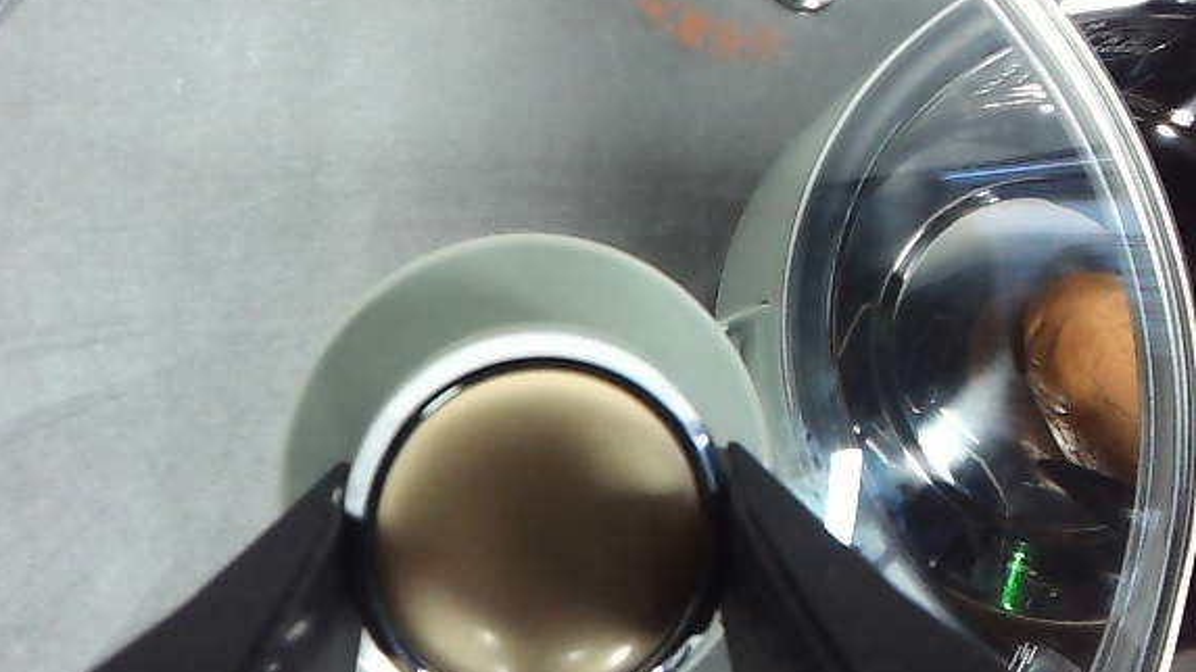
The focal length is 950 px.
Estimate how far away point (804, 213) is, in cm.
27.2
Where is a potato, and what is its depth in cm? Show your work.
Position in the image: (1086, 368)
Edge pixels: (1071, 274), (1091, 467)
Span in the image = √((1091 - 1071)² + (467 - 274)²) = 194 px
Actual span ≈ 6.6 cm
Depth = focal length × actual span / span in the image = 950 × 6.6 / 194 = 32.3 cm
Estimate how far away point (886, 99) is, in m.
0.278
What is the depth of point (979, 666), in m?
0.076
